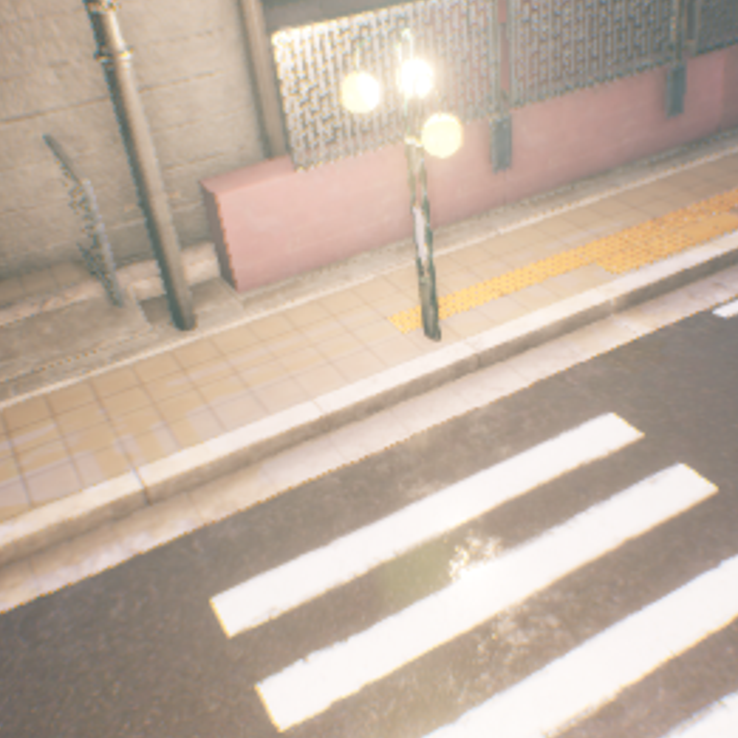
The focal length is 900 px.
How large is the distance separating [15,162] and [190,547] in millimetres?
4394

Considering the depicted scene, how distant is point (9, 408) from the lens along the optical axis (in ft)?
24.1

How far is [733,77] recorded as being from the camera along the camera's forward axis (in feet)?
33.2

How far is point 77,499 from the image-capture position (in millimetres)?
6309

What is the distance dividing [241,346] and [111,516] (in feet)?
6.50

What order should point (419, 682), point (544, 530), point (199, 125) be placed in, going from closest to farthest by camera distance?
point (419, 682) → point (544, 530) → point (199, 125)

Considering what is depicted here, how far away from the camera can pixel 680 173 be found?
9675 millimetres

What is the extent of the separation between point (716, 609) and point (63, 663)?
379 cm

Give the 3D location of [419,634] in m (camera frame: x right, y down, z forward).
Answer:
(0.31, 1.53, 5.23)

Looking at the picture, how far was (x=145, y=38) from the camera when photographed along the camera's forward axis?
8.48 metres

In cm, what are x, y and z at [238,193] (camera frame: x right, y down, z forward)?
(-112, -154, 797)

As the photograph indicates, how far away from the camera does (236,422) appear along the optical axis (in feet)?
22.4

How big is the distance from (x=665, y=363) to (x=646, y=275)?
1.10 m

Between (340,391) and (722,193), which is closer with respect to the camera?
(340,391)

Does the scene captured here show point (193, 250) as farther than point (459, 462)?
Yes

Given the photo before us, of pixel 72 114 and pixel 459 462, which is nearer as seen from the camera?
pixel 459 462

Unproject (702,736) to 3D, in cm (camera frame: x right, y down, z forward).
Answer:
(168, 184, 447)

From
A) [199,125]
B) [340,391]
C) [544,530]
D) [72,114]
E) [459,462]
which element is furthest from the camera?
[199,125]

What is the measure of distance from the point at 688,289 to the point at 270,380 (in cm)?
383

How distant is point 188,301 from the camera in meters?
7.89

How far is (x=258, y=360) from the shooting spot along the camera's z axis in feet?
24.7

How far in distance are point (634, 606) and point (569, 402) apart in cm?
202

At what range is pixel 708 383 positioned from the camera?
22.5 ft
